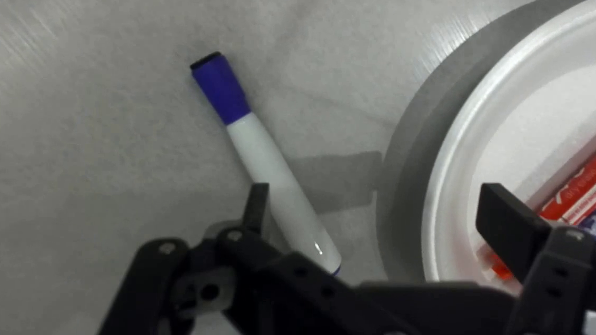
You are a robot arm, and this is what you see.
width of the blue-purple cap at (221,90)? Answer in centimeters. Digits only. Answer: 1.6
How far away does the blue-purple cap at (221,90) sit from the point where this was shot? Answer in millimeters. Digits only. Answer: 177
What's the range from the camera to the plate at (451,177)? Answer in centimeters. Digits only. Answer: 18.9
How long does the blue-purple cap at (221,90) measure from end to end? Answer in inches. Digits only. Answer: 1.3
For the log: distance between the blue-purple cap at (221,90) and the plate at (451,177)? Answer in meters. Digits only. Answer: 0.118
